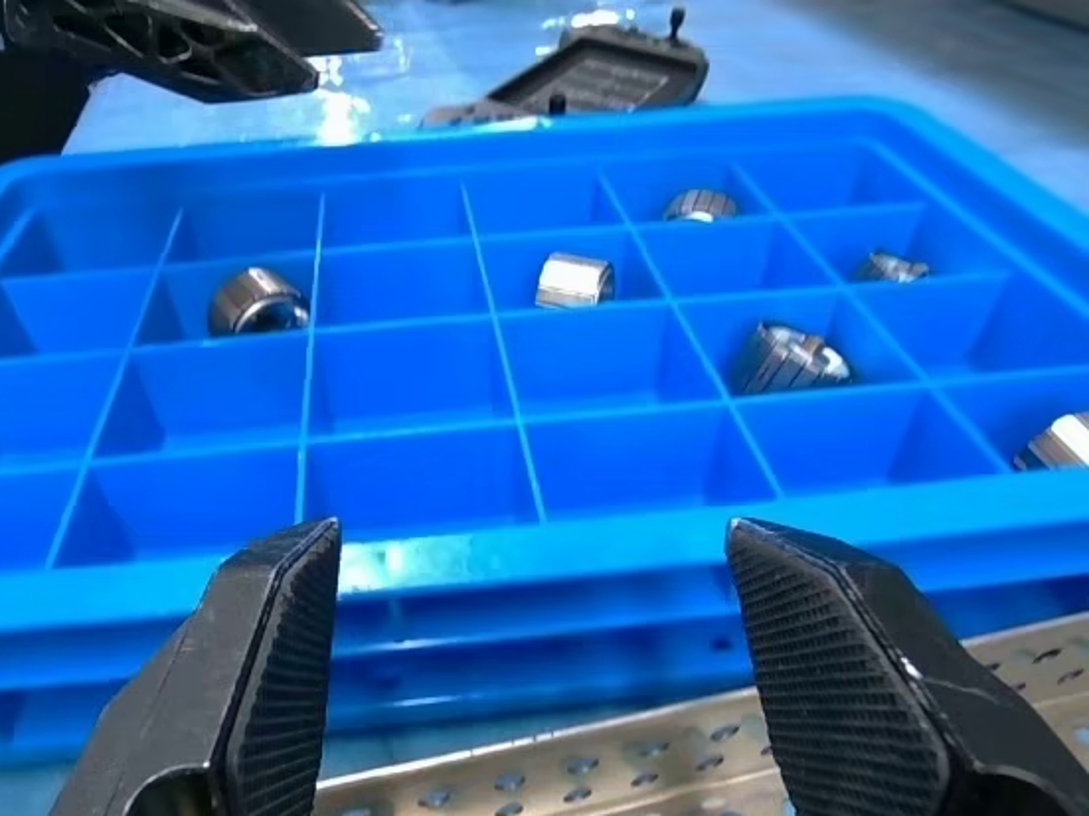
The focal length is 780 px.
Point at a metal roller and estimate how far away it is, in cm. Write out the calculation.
Position in the image: (783, 356)
Opposite edges: (738, 358), (842, 358)
Span in the image = 842 - 738 = 104 px
True span ~ 2.8 cm
Distance = focal length * true span / span in the image = 780 * 2.8 / 104 = 21.0 cm
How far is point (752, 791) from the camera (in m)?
0.16
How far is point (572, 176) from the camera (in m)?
0.27
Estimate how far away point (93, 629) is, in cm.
13.5
